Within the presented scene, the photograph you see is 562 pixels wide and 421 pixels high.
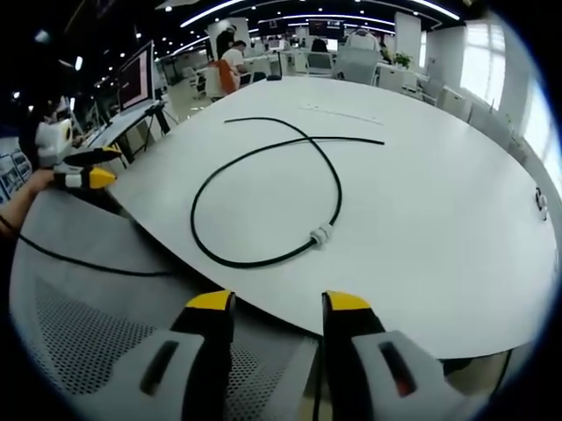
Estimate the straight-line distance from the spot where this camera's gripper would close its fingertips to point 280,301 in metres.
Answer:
0.09

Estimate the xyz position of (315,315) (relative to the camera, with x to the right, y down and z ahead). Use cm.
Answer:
(4.0, 11.9, 19.0)

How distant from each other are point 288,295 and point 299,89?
86.3 cm

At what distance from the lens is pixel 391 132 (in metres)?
0.44

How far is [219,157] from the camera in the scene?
1.335 ft

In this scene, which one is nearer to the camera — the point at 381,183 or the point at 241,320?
the point at 241,320

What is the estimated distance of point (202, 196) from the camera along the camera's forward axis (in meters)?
0.33

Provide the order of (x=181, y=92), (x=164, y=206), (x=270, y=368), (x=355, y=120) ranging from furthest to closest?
(x=181, y=92)
(x=355, y=120)
(x=164, y=206)
(x=270, y=368)

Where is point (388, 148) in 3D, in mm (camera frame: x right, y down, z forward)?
(262, -158, 382)

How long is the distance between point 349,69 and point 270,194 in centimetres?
147.5

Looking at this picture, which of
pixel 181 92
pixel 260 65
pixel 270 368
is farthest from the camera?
pixel 181 92

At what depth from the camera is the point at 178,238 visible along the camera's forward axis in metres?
0.28

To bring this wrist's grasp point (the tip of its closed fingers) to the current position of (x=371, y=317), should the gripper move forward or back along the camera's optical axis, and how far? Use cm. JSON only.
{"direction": "back", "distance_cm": 5.3}

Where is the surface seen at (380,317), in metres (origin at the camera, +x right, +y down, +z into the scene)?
(0.120, 0.127, 0.176)

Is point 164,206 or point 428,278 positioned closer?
point 428,278

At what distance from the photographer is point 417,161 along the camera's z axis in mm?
347

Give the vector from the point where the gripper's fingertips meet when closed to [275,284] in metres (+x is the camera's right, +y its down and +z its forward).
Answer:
(-0.012, 0.028, 0.094)

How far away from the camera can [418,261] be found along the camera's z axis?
0.689ft

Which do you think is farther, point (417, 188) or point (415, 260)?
point (417, 188)

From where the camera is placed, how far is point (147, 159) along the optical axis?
1.562ft

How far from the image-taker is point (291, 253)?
0.24 metres

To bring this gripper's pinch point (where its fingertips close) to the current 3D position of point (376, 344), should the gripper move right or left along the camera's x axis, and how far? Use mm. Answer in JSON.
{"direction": "right", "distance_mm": 32}

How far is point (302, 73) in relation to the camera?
156.20 inches

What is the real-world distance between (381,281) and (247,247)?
189 mm

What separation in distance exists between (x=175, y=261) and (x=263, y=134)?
14.46 inches

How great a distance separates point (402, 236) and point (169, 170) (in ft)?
1.72

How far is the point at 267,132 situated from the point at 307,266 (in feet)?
1.22
